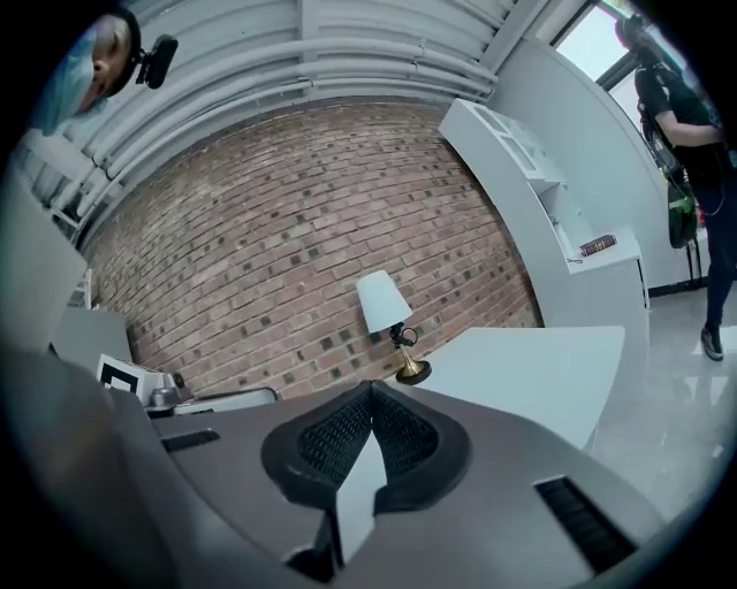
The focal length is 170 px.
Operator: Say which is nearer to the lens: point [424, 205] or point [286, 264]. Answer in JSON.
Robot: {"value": "point [286, 264]"}
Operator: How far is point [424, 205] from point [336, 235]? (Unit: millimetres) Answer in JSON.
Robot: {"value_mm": 479}
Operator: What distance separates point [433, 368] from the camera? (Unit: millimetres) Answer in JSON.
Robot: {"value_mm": 576}
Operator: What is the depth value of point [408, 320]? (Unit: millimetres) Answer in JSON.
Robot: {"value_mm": 719}
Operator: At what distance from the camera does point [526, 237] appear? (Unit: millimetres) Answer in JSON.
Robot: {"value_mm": 747}
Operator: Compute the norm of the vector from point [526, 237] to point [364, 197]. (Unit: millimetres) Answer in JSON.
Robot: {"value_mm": 904}
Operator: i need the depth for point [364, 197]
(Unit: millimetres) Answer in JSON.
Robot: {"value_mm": 760}
